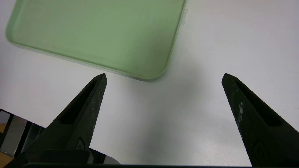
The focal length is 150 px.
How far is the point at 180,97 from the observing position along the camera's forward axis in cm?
24.5

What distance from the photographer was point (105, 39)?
0.292 meters

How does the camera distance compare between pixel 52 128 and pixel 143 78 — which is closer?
pixel 52 128

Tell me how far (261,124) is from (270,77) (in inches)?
7.67

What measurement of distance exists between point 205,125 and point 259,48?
5.70 inches

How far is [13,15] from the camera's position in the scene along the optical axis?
34.7cm

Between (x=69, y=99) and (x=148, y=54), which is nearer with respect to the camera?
(x=148, y=54)

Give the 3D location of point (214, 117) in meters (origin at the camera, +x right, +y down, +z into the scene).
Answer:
(0.097, 0.049, 0.229)

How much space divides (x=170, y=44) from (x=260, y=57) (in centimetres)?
13.9

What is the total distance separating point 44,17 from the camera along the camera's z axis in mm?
335

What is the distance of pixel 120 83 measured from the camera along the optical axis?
0.893 feet

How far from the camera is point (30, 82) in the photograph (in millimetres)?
319

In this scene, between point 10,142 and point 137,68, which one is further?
point 10,142

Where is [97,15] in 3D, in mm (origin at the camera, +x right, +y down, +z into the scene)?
(-107, -141, 304)

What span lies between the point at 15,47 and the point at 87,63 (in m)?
0.198

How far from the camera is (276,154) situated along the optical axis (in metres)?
0.063

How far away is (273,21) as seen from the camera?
0.760 ft
